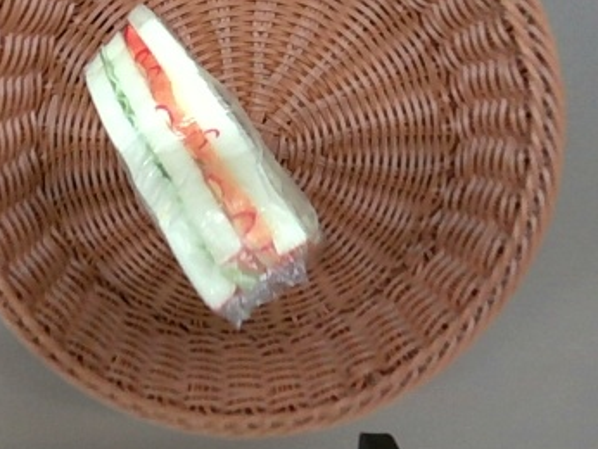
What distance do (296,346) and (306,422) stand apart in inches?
1.72

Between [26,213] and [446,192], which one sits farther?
[446,192]

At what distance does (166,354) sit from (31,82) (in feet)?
0.530

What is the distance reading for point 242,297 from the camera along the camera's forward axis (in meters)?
0.248

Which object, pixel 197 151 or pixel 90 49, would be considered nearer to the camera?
pixel 197 151

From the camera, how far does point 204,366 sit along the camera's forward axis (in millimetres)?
366

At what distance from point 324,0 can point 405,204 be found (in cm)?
11.4

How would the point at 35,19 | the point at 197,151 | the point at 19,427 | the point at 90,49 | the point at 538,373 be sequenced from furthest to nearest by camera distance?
1. the point at 538,373
2. the point at 19,427
3. the point at 90,49
4. the point at 35,19
5. the point at 197,151

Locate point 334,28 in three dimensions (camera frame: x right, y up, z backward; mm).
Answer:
(17, 97, -338)

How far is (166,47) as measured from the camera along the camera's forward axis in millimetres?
288

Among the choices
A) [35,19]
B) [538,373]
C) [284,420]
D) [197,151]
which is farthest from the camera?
[538,373]

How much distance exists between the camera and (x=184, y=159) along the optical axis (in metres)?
0.268

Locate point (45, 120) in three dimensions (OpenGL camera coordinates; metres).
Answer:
(-0.133, 0.055, -0.339)

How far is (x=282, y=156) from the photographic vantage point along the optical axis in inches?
13.94

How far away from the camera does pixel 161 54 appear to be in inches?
11.33

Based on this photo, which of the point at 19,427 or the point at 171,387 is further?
the point at 19,427

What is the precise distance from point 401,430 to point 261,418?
0.114 m

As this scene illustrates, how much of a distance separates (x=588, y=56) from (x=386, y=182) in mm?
126

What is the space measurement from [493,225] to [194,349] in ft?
0.561

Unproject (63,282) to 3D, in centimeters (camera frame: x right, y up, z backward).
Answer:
(-12.7, -3.1, -34.8)

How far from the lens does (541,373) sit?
0.424 m

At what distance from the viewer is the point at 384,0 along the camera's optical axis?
1.113ft

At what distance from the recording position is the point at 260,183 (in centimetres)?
25.6
